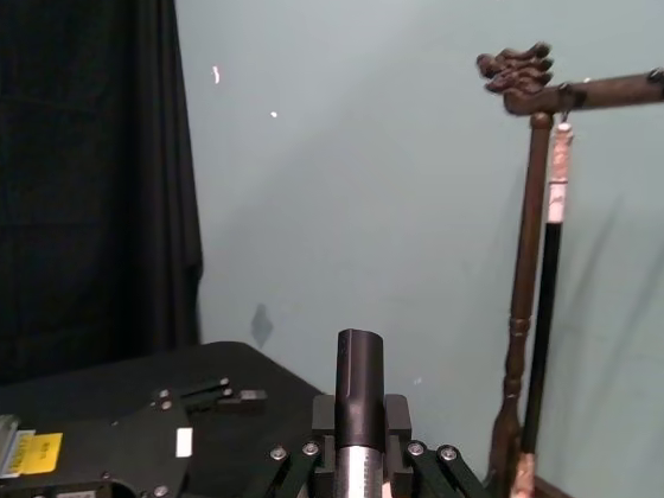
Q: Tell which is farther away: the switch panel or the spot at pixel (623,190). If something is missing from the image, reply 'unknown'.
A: unknown
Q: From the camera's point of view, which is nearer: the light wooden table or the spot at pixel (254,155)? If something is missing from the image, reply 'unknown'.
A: unknown
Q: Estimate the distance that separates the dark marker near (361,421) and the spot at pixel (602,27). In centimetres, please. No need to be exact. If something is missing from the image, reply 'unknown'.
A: It's about 34 centimetres.
